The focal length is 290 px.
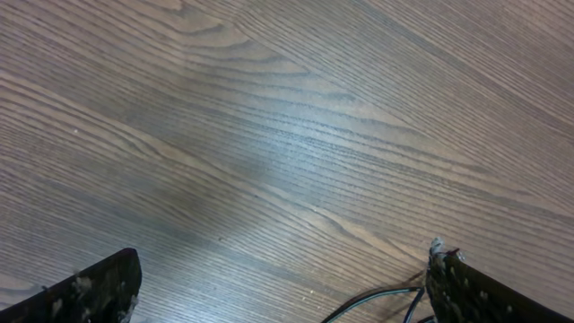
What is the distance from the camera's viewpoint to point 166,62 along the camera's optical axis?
0.263m

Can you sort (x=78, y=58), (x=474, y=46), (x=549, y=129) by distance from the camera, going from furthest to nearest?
1. (x=549, y=129)
2. (x=474, y=46)
3. (x=78, y=58)

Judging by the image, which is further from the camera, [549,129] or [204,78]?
[549,129]

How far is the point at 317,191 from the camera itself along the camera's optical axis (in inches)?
11.82

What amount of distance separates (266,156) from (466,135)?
231 millimetres

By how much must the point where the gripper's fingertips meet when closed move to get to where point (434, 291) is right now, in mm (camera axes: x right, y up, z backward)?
(47, -7, 4)

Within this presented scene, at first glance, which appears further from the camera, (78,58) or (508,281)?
(508,281)

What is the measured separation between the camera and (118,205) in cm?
26.4

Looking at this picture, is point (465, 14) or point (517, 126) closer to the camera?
point (465, 14)

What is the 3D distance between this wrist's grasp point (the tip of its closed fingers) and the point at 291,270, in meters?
0.220

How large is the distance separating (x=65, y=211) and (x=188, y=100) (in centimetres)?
14.6

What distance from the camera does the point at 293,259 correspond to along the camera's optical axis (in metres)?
0.301

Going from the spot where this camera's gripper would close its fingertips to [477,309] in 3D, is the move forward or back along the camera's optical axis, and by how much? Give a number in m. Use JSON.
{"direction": "back", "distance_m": 0.023}

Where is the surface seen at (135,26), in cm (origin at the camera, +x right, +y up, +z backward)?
(-13.5, 12.0, -25.6)

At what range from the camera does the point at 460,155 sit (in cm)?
33.1

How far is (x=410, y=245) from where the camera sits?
1.072 ft

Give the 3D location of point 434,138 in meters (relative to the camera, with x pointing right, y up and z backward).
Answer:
(0.163, 0.026, -0.323)

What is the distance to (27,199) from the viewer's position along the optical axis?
249mm

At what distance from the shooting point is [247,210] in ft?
0.943

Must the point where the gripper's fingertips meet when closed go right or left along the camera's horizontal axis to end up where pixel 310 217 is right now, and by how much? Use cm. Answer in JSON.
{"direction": "right", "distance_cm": 2.4}

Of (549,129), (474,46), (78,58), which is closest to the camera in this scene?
(78,58)

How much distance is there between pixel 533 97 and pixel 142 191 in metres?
0.448

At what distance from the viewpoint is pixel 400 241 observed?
1.063 ft

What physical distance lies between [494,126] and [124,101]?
0.396 m

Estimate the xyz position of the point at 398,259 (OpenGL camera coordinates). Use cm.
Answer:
(12.4, -10.9, -32.5)

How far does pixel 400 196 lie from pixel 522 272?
0.663 ft

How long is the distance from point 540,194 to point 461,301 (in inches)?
15.23
